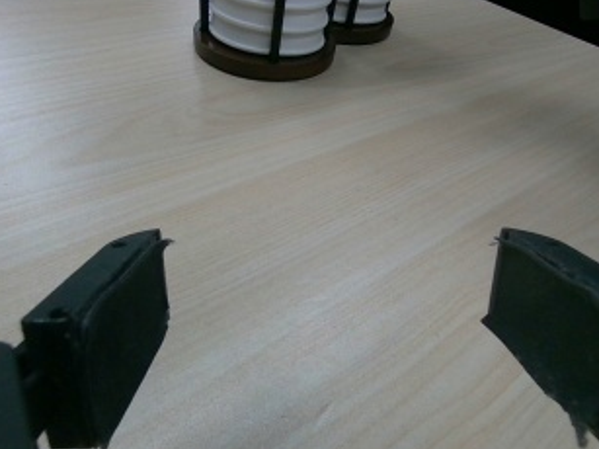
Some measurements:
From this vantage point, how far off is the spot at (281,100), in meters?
Its depth is about 0.27 meters.
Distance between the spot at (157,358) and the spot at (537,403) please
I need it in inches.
The distance is about 5 inches.
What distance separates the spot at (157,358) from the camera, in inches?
Maybe 6 inches.
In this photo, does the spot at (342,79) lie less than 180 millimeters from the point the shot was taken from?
Nope
